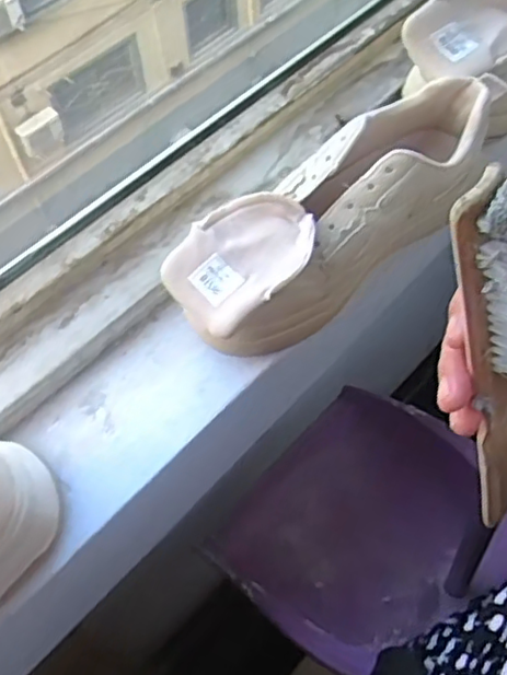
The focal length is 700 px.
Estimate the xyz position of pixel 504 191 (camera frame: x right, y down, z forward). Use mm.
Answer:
(91, -53, 251)

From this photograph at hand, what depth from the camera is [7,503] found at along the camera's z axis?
1.245ft

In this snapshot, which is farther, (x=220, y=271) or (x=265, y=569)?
(x=265, y=569)

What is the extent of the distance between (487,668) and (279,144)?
1.235 feet

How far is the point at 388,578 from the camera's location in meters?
0.737

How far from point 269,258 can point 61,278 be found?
14.8 centimetres

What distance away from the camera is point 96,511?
43.8cm

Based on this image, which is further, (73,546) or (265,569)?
(265,569)

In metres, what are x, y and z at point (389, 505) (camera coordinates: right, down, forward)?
(0.141, 0.173, 0.764)

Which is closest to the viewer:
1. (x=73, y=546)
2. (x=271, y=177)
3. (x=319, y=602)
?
(x=73, y=546)

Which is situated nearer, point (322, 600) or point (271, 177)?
point (271, 177)

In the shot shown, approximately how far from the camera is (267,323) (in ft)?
1.489

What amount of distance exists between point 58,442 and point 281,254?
0.188m

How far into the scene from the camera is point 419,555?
73.7 centimetres

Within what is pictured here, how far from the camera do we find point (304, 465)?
0.815 metres

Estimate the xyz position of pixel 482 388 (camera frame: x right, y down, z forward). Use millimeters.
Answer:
(100, 22, 315)

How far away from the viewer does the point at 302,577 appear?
75.2 cm

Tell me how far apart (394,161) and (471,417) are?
7.13 inches

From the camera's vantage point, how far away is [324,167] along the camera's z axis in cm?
45.4

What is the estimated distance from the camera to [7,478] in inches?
15.20

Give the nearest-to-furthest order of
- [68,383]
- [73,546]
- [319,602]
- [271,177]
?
[73,546], [68,383], [271,177], [319,602]

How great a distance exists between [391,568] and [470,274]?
21.02 inches

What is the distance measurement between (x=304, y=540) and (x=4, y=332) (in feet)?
1.442
